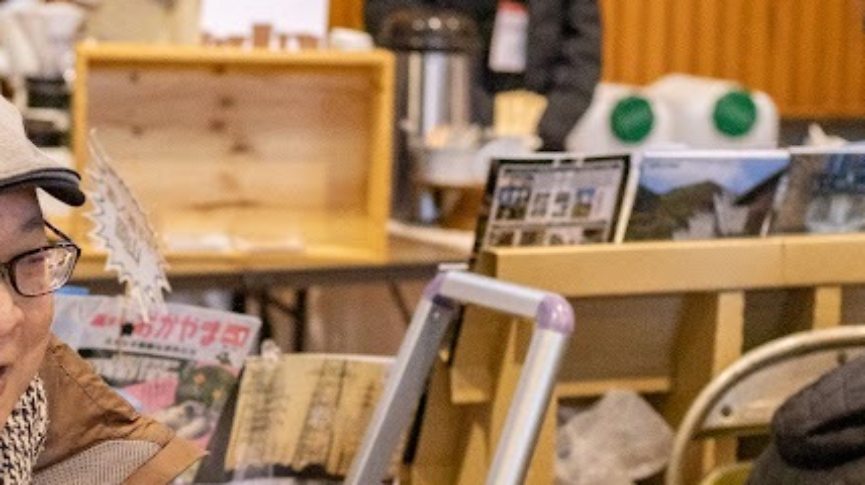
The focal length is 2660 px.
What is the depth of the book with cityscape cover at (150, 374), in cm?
345.9
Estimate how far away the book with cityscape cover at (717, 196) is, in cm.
410.9
